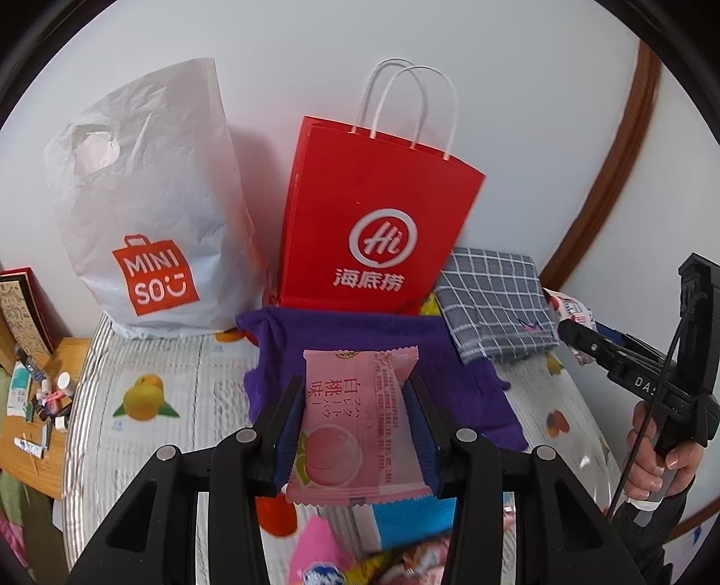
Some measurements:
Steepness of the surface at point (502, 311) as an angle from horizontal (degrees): 10°
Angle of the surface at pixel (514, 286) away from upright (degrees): 59°
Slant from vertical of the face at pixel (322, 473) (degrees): 51°
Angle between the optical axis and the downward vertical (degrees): 54°
